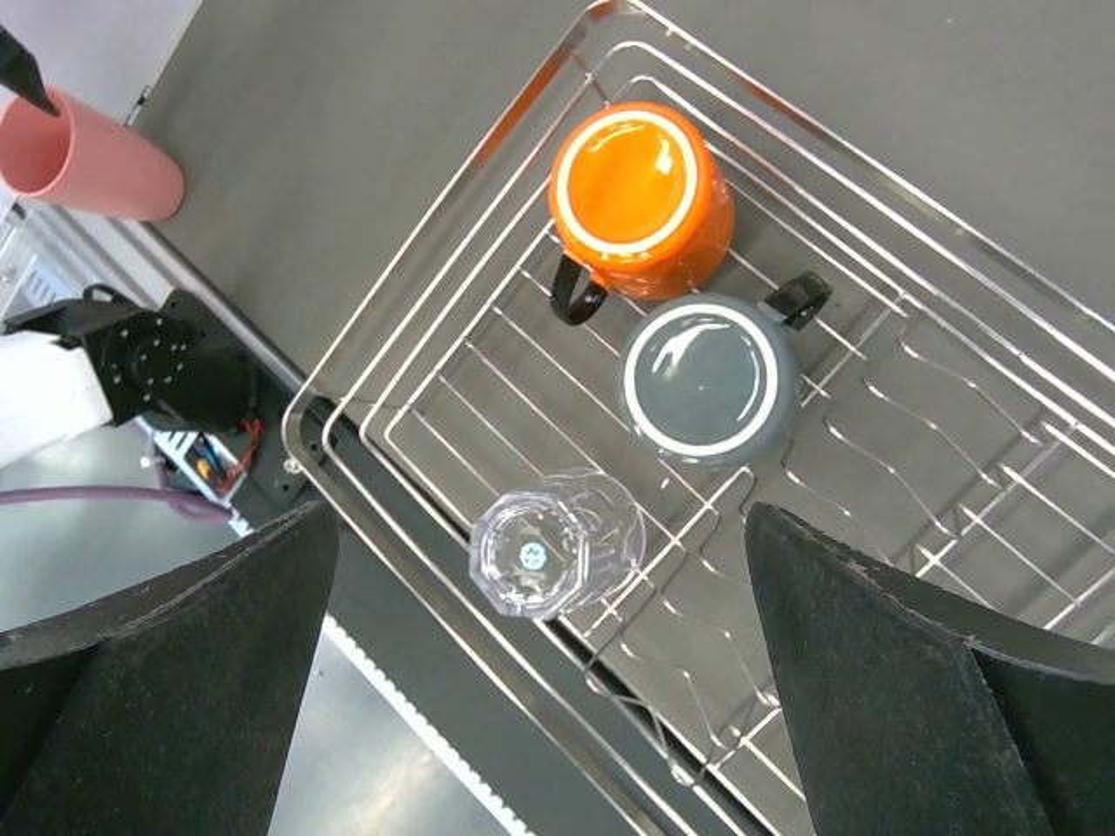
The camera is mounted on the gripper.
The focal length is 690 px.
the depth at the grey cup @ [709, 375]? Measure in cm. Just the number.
31.8

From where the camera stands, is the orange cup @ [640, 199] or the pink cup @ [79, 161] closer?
orange cup

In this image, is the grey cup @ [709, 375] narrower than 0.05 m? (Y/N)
N.

